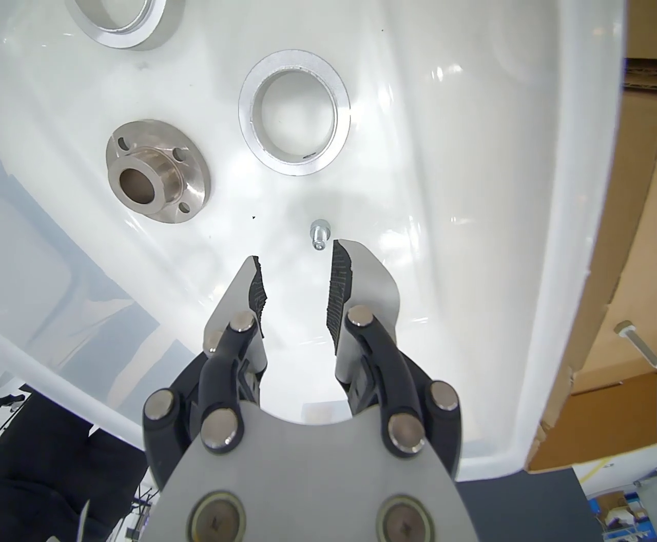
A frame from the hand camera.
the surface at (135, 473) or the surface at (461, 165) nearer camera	The surface at (461, 165)
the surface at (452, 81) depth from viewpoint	4 inches
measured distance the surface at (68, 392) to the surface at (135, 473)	32 inches
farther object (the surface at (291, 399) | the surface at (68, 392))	The surface at (291, 399)
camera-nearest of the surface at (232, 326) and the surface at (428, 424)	The surface at (428, 424)
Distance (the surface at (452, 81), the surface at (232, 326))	5 inches
